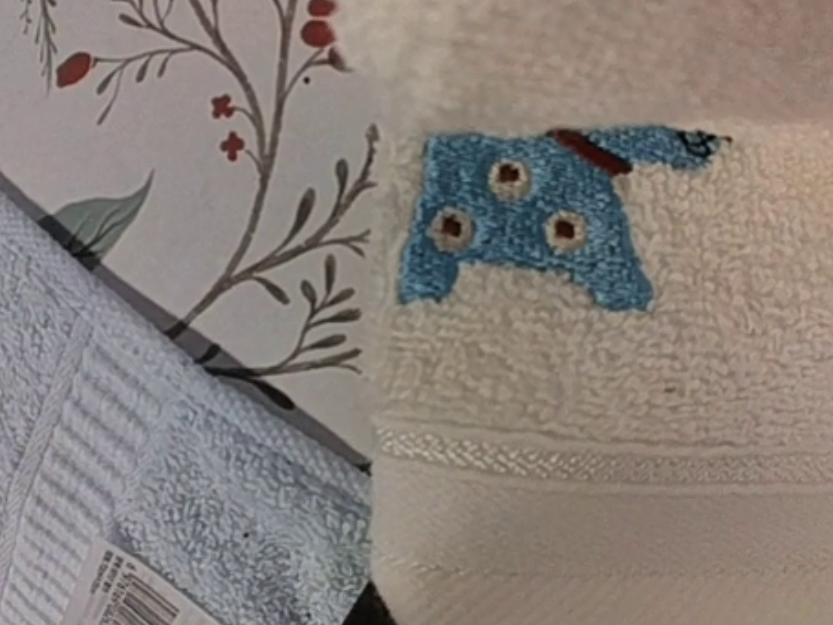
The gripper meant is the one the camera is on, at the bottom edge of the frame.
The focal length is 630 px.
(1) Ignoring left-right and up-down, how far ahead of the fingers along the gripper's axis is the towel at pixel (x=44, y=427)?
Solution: 1.1 cm.
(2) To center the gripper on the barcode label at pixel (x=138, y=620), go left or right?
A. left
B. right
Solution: A
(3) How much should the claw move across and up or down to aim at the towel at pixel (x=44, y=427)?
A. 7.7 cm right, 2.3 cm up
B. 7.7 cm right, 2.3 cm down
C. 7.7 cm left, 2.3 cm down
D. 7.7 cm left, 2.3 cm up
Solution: D
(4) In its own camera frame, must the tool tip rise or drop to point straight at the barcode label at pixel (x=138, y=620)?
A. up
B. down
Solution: B
